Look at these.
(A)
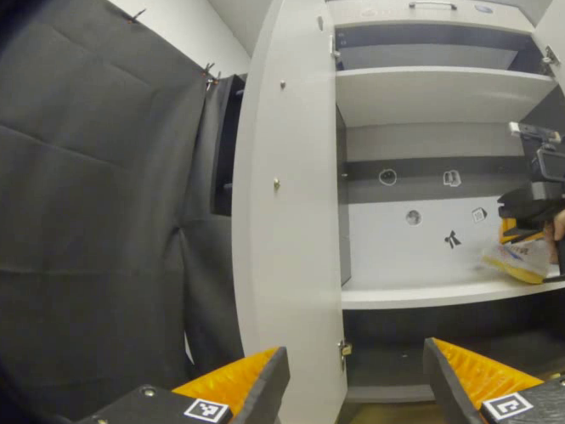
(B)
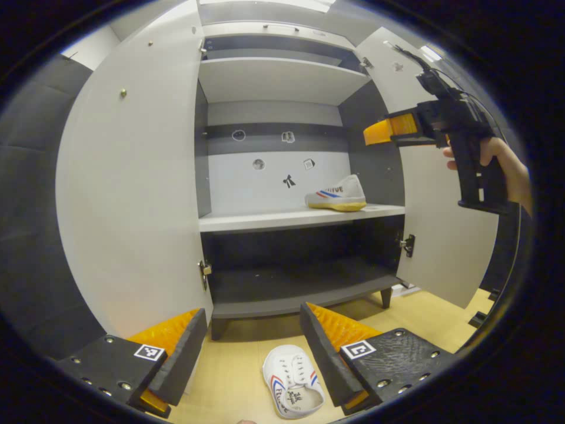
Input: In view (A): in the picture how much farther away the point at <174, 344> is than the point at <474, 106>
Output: 41.1cm
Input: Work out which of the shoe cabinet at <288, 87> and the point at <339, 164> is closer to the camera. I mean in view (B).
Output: the shoe cabinet at <288, 87>
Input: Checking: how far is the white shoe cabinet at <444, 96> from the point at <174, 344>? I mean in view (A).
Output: 127.9cm
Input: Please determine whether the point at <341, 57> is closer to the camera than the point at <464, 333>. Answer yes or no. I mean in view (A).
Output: no
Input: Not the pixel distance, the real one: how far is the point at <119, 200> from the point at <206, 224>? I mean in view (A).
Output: 41.3cm
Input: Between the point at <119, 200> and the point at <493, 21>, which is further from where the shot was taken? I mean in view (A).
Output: the point at <119, 200>
